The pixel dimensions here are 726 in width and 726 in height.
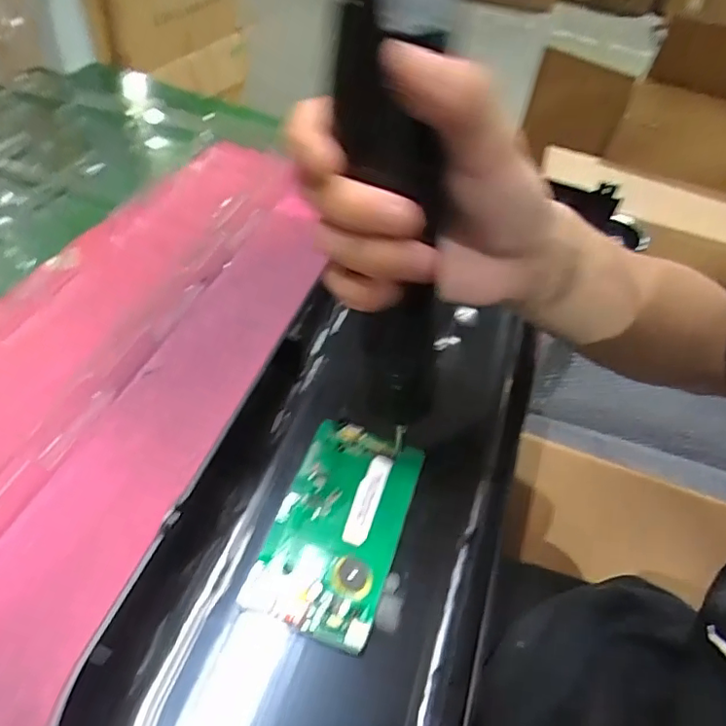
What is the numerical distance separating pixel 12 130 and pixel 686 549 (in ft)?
2.647

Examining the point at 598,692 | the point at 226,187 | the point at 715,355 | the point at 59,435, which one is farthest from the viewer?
the point at 226,187

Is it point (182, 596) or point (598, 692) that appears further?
point (598, 692)

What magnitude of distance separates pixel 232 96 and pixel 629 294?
208.2 cm

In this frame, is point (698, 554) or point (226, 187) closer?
point (226, 187)

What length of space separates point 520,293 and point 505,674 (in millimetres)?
309

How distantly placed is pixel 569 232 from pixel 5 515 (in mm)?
300

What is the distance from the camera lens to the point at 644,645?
0.410m

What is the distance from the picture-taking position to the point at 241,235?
414mm

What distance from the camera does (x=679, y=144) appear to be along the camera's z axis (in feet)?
3.905

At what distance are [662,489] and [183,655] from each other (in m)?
0.532

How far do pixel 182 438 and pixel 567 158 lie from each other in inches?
40.00

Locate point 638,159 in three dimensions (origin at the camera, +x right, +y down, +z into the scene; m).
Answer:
(0.578, -0.427, 1.173)

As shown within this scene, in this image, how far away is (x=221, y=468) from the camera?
0.958 ft

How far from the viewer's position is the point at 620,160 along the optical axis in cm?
115.3

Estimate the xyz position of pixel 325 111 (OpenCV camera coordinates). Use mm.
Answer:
(-13, -90, 199)

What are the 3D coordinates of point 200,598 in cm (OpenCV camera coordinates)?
(-7.4, 10.8, 25.5)

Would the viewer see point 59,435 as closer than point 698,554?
Yes

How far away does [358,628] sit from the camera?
24.5 centimetres

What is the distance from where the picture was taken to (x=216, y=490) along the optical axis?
0.284 m

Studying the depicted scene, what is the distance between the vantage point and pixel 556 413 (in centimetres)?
92.8

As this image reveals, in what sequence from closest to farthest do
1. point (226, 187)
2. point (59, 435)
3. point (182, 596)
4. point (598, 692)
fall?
point (182, 596) → point (59, 435) → point (598, 692) → point (226, 187)

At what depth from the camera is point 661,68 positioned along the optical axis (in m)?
1.160
